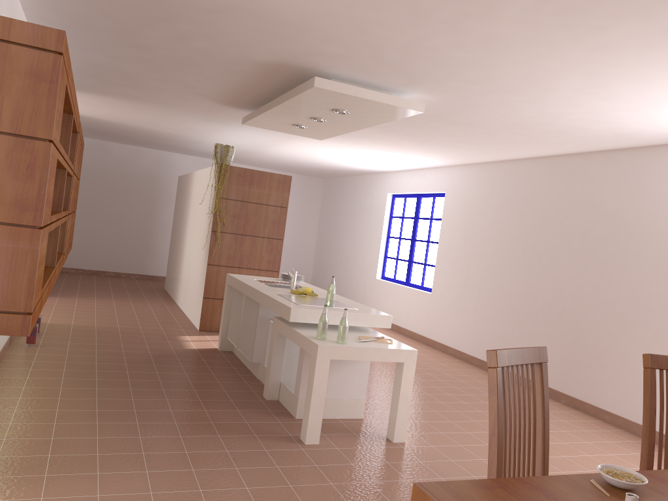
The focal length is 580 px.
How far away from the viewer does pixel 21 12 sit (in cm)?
359

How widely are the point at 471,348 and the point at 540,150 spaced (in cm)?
256

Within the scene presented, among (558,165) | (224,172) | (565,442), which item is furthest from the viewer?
(224,172)

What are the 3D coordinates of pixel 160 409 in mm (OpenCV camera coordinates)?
(-1192, 1097, 3980)

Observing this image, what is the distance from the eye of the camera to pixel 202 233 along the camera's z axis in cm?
739

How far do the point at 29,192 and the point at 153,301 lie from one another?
6.70 metres

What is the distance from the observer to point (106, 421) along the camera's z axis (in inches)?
143

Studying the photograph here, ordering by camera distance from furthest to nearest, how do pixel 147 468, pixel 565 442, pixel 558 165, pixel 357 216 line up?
pixel 357 216 > pixel 558 165 > pixel 565 442 > pixel 147 468

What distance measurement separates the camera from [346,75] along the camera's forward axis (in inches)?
164

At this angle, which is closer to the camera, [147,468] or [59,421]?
[147,468]

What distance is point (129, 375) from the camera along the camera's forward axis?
4695 millimetres

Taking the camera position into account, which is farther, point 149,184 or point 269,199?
point 149,184

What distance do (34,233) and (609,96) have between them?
3.51 m

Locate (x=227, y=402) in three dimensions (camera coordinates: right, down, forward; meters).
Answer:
(-0.80, 1.14, 4.33)

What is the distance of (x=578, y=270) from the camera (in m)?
5.71

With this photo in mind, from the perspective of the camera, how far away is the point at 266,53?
12.8ft

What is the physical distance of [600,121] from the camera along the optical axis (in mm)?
4504

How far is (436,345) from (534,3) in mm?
5775

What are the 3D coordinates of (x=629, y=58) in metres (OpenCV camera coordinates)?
(1.58, -1.03, 3.10)

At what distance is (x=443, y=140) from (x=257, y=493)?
170 inches

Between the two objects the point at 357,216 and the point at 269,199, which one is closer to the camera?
the point at 269,199

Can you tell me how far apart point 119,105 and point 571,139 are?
4.87m

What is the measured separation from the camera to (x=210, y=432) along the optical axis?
3.69 metres
